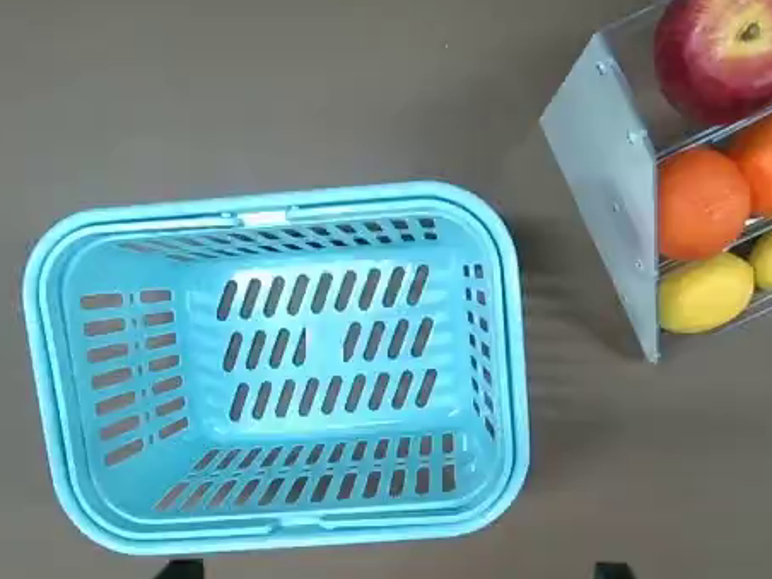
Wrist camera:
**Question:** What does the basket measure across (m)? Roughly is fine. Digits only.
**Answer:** 0.32

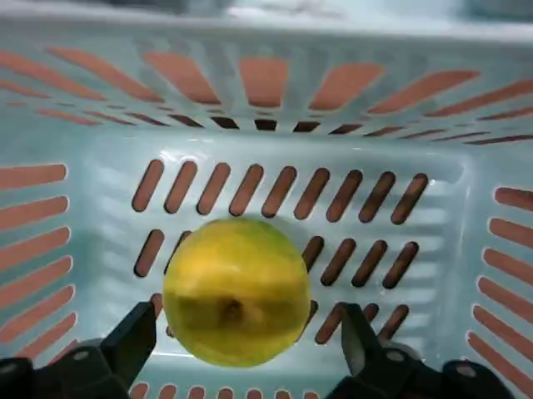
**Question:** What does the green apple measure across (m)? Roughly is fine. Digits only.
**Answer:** 0.08

